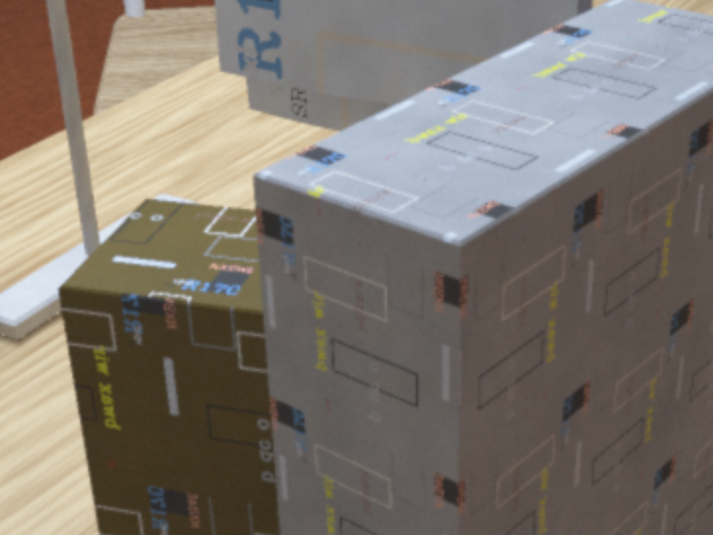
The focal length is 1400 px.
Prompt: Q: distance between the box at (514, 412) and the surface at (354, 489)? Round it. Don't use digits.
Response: five centimetres

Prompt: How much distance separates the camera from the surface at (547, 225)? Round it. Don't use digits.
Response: thirty-three centimetres

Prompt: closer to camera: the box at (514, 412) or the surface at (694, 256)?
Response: the box at (514, 412)

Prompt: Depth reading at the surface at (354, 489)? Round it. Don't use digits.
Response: thirty-six centimetres

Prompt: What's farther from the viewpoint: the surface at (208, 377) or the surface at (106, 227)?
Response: the surface at (106, 227)

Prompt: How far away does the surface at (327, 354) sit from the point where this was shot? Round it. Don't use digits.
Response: thirty-five centimetres

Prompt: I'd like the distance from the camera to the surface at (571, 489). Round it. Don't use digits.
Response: thirty-nine centimetres

